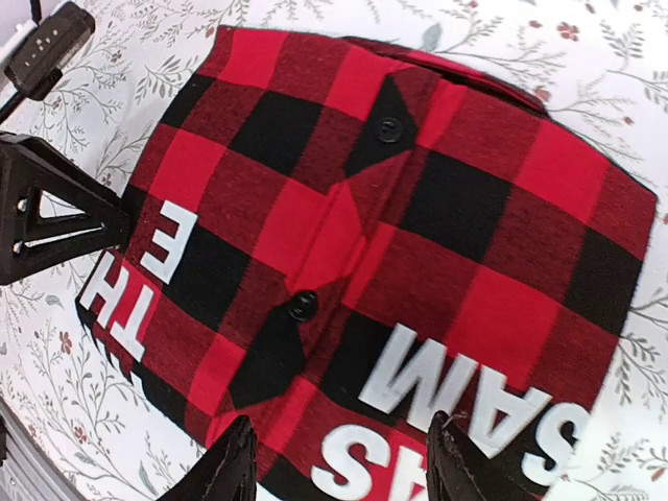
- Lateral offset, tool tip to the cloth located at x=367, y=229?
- 1.2 cm to the right
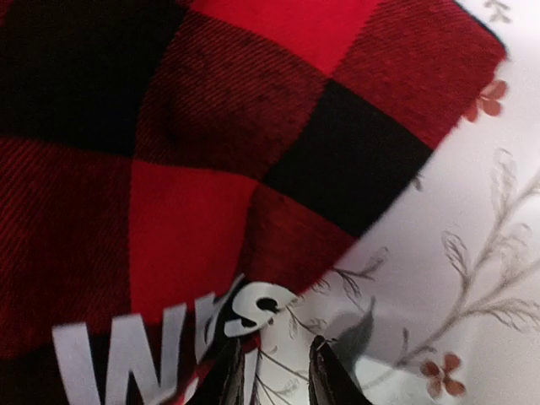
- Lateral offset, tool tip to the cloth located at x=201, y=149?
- 1.9 cm to the left
